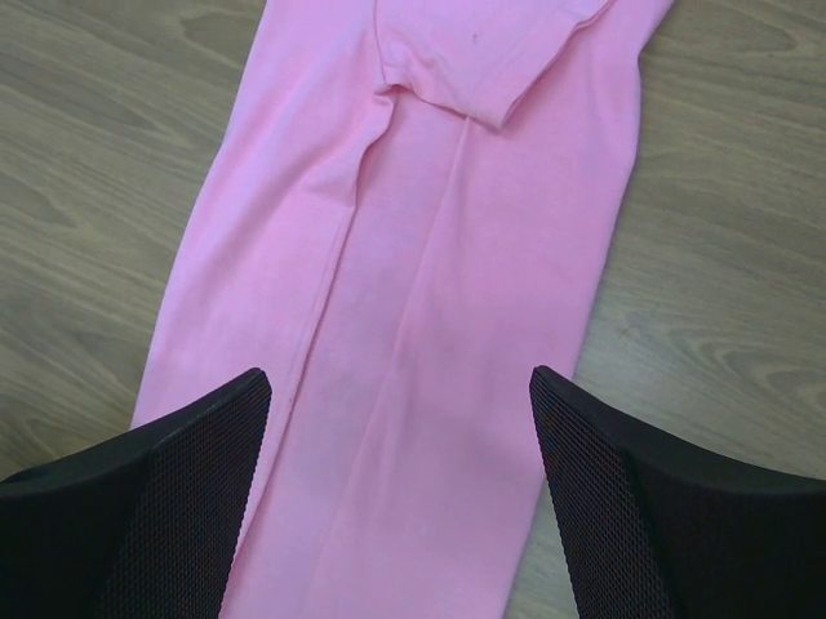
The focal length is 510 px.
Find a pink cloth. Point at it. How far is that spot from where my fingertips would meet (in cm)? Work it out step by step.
Where the fingertips would meet: pixel (397, 379), depth ≈ 14.9 cm
Pink cloth: pixel (394, 248), depth ≈ 29.2 cm
Ahead = object depth - fingertip depth = 29.2 - 14.9 = 14.3 cm
Right of the fingertips ≈ -0.7 cm
Down from the fingertips ≈ -5.6 cm
Straight-line distance = sqrt(ahead^2 + right^2 + down^2) = sqrt(14.3^2 + (-0.7)^2 + (-5.6)^2) = 15.4 cm
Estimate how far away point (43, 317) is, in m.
0.33
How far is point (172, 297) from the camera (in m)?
0.32
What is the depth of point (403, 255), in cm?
29.1
